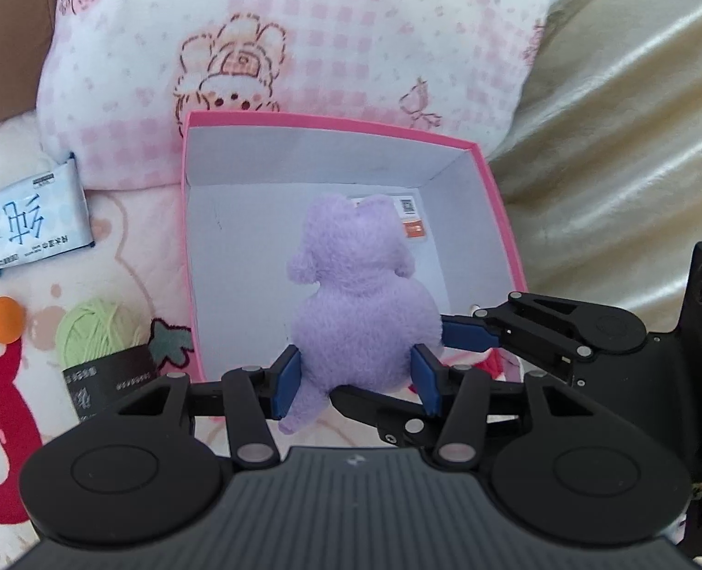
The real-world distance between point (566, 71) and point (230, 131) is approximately 621 millimeters.
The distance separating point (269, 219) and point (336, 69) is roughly 159 millimeters.
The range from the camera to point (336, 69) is 278 millimeters.
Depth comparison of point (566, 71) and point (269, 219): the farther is point (566, 71).
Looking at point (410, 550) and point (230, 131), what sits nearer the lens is point (410, 550).
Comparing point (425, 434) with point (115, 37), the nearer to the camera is point (425, 434).
